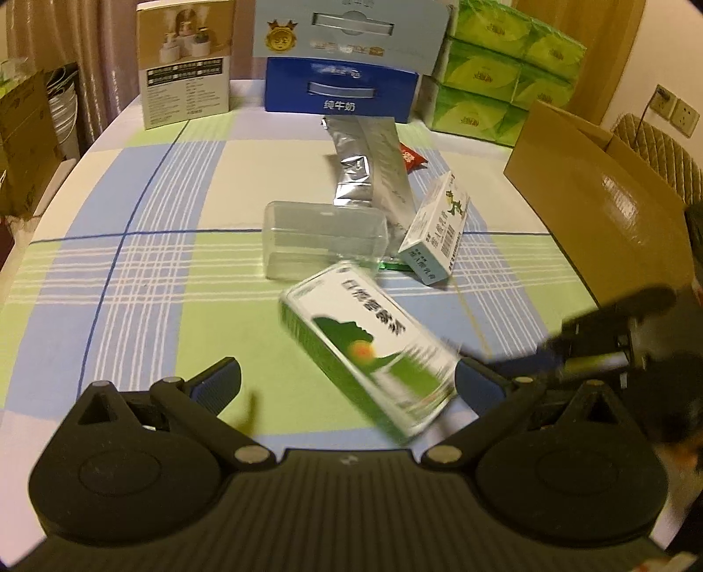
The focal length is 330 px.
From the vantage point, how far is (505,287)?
0.919 ft

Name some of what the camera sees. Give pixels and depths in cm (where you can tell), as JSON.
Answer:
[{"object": "small red packet", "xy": [411, 159]}, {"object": "white-and-tan product box", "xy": [184, 66], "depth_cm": 33.1}, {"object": "clear plastic case", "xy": [325, 242]}, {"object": "silver foil pouch", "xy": [369, 172], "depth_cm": 26.9}, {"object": "blue milk carton case", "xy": [343, 83], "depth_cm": 42.6}, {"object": "open brown cardboard box", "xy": [592, 206], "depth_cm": 28.1}]

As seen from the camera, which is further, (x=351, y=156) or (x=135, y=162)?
(x=135, y=162)

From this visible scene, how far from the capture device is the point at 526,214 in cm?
37.6

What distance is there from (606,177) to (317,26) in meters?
0.407

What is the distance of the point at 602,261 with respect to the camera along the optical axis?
0.276m

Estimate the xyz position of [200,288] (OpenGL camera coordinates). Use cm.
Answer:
(-11.1, -0.6, -22.7)

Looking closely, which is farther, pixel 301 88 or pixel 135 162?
pixel 301 88

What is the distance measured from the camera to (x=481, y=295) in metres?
0.269

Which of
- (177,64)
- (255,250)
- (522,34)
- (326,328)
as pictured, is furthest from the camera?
(522,34)

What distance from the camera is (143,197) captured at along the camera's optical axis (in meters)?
0.279

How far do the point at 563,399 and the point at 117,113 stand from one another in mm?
1691

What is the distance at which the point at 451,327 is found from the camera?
0.241 metres

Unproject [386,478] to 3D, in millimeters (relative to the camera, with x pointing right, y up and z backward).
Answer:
(7, -37, -53)

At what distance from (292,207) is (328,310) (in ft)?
0.241

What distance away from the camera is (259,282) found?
0.241 metres

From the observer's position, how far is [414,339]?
7.51 inches

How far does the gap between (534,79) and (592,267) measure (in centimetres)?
34.9
